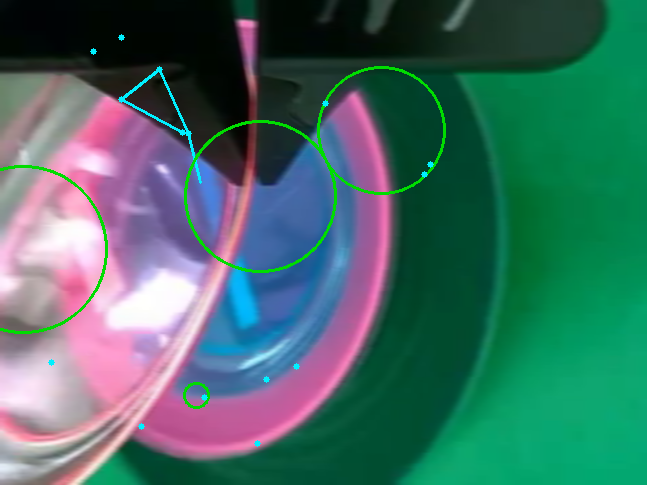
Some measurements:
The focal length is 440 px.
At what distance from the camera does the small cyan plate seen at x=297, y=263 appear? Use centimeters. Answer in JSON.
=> {"estimate_cm": 19.2}
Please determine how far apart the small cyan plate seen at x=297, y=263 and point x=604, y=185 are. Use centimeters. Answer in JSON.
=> {"estimate_cm": 12.0}
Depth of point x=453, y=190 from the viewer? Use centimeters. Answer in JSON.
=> {"estimate_cm": 17.1}
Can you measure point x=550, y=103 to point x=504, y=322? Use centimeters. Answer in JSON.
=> {"estimate_cm": 8.7}
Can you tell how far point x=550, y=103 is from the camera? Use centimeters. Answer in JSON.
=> {"estimate_cm": 17.1}
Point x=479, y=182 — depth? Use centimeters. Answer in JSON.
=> {"estimate_cm": 16.8}
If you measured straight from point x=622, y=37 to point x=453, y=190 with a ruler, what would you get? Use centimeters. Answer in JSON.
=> {"estimate_cm": 8.0}
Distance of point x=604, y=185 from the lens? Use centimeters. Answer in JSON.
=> {"estimate_cm": 16.0}
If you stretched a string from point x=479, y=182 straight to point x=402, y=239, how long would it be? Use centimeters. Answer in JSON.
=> {"estimate_cm": 3.6}
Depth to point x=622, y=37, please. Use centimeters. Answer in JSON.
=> {"estimate_cm": 16.1}
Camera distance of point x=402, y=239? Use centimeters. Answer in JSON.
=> {"estimate_cm": 17.5}
